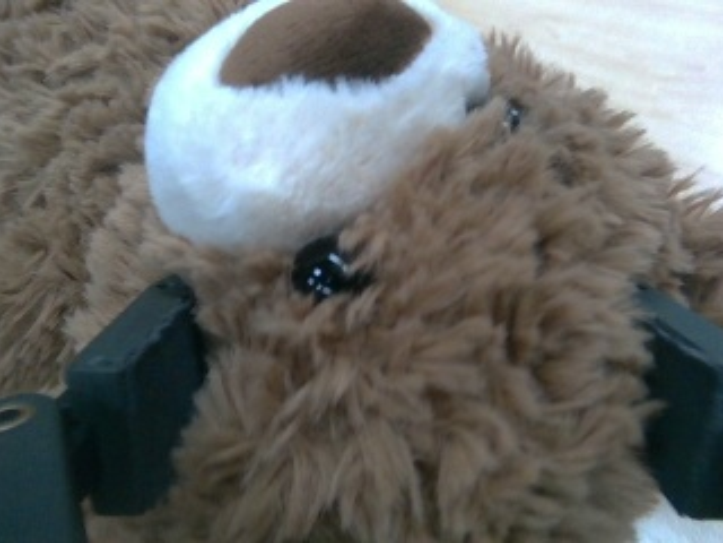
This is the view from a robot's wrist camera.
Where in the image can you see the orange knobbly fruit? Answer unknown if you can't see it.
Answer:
unknown
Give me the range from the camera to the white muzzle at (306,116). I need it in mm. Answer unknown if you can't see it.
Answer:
Around 78 mm.
